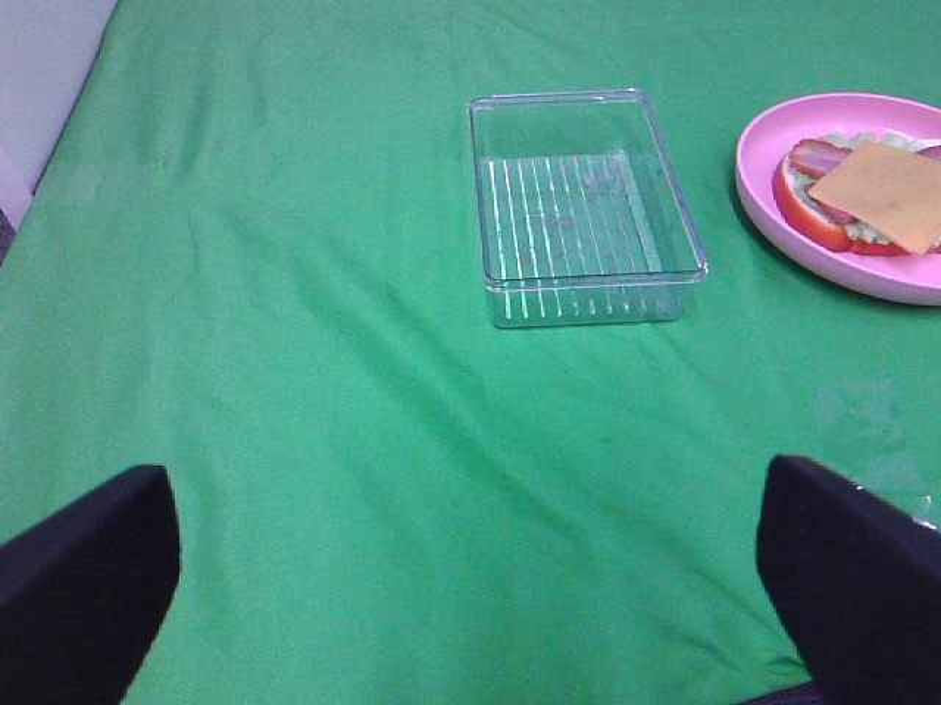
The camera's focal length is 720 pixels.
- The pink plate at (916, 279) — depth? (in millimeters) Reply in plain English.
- The range from the camera to the pink plate at (916, 279) is 477 mm.
